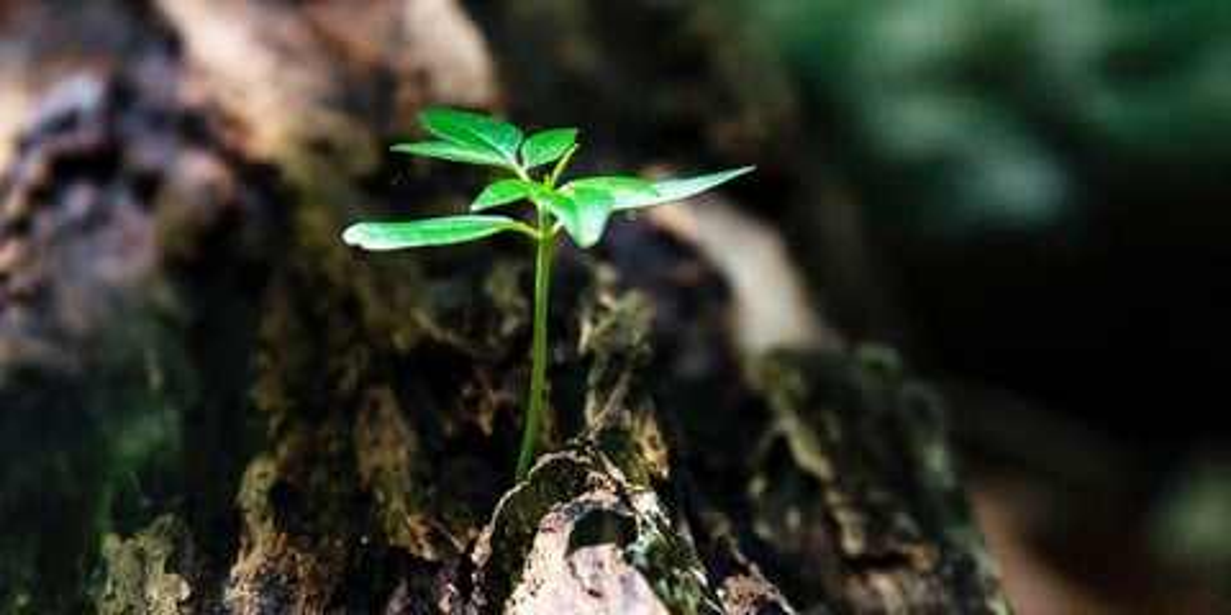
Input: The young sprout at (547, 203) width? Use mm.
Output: I'd put it at 69 millimetres.
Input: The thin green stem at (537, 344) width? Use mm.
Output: I'd put it at 2 millimetres.
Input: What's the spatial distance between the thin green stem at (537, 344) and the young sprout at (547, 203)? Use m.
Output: I'd say 0.044 metres.
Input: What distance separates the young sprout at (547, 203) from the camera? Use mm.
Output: Looks like 321 millimetres.
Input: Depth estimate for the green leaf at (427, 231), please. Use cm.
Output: Around 33.1 centimetres.
